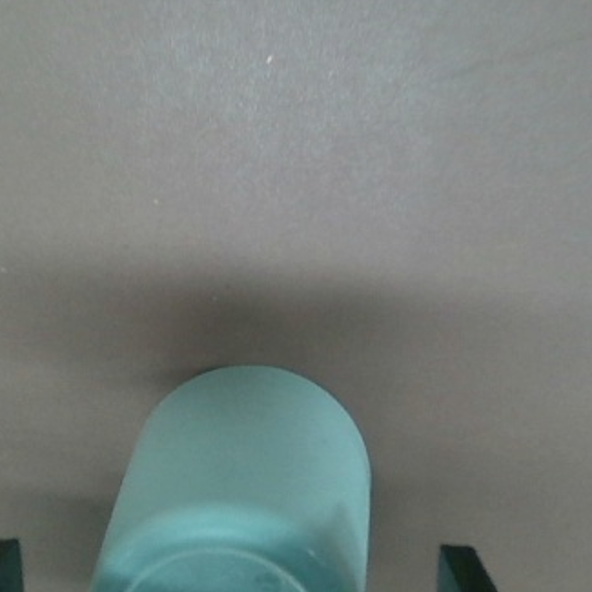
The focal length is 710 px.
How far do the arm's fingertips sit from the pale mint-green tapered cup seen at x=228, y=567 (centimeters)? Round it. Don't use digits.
three centimetres
